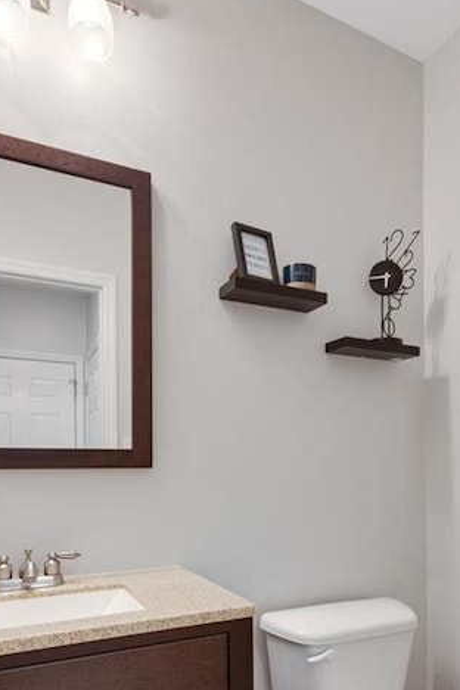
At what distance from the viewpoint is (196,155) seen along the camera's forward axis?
1789 mm

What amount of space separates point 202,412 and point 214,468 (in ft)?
0.54

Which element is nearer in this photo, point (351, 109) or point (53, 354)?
point (53, 354)

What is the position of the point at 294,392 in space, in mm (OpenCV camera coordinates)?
(204, 160, 1755)

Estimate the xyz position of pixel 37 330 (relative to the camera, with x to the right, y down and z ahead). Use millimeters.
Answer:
(-469, -14, 1496)

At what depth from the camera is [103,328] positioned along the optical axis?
155cm

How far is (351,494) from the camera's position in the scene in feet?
5.80

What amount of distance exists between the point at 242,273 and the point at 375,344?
1.56ft

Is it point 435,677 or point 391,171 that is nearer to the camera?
point 435,677

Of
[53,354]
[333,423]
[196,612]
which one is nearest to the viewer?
[196,612]

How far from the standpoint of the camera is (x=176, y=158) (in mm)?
1759

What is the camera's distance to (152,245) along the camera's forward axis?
65.5 inches

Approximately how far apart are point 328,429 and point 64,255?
90 cm

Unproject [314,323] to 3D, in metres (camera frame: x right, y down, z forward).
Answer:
(0.28, -0.05, 1.83)

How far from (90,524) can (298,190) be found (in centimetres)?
120

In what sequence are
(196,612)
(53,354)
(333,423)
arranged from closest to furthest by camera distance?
(196,612) → (53,354) → (333,423)

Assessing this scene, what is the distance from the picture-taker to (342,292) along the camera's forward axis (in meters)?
1.91

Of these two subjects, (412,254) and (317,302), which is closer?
(317,302)

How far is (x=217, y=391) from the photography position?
1.66 meters

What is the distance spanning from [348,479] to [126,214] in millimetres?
1018

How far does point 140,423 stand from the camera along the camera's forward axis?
1.52m

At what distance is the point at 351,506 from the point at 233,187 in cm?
104

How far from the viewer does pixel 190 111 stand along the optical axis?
1809 mm
